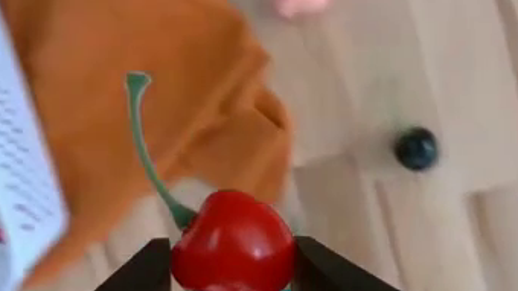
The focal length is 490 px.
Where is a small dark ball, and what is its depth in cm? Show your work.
Pixel: (418, 148)
Endpoints: (401, 133), (433, 165)
Apparent size = √((433 − 401)² + (165 − 133)²) = 45 px
Actual size ≈ 2.6 cm
Distance = focal length × actual size ÷ apparent size = 490 × 2.6 ÷ 45 = 28.3 cm
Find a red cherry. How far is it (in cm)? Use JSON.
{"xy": [230, 249], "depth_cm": 9.9}
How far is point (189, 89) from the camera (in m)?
0.29
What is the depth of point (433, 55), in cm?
28.2
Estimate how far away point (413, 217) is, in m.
0.29
